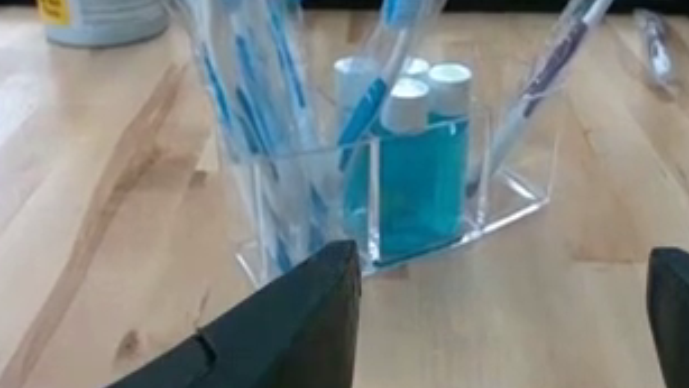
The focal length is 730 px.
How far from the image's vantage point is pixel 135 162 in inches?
19.42

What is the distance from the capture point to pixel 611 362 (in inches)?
13.00

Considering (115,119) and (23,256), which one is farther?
(115,119)

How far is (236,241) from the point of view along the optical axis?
1.377 feet

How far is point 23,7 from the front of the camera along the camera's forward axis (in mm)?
754

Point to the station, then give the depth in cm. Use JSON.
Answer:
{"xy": [366, 122], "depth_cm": 34.5}

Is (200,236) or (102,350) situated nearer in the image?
(102,350)

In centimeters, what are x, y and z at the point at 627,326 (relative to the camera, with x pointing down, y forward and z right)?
(6.6, 35.0, 14.1)

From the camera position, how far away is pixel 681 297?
0.091 metres

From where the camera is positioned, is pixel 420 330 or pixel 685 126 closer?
pixel 420 330

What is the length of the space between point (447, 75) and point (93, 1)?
1.365 ft

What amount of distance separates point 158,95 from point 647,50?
0.427 metres

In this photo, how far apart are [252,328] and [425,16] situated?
0.731ft

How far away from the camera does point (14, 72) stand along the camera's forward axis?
0.619 metres

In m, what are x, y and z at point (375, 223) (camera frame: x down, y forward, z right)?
(0.015, 0.384, 0.018)

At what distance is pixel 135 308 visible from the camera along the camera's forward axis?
0.376m

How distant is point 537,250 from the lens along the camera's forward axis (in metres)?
0.400

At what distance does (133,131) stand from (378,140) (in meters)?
0.242
